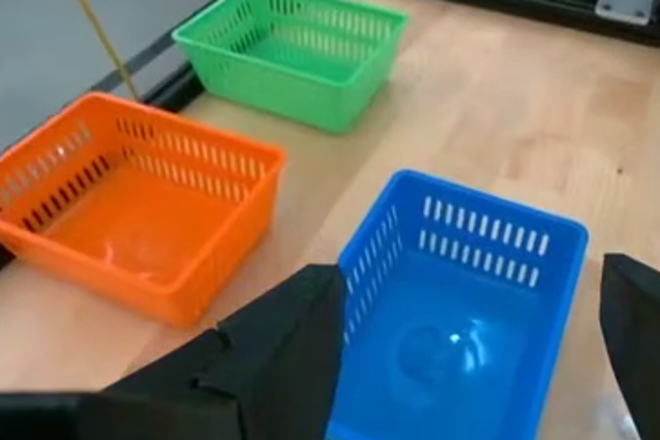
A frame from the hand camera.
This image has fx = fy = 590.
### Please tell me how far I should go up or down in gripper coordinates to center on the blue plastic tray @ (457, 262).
Down by 119 millimetres.

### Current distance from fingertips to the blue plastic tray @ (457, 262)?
252 millimetres.

